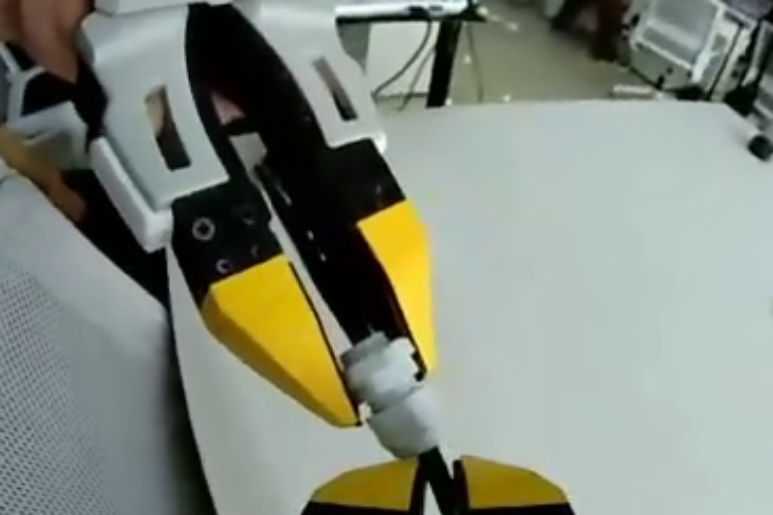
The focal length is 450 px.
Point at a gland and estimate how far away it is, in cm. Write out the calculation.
Pixel: (386, 374)
Endpoints: (366, 411), (425, 382)
Apparent size = sqrt((425 - 366)^2 + (411 - 382)^2) = 66 px
Actual size: about 1.7 cm
Distance from the camera = focal length * actual size / apparent size = 450 * 1.7 / 66 = 11.6 cm
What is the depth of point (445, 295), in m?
0.356
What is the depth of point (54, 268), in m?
0.199
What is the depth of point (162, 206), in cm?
9.4
